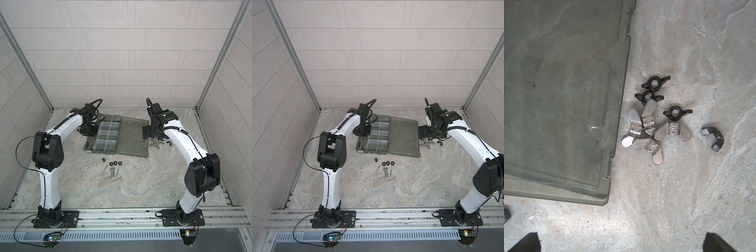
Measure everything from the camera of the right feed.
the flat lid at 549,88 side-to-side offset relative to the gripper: Left 0.104 m
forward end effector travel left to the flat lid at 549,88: 0.202 m
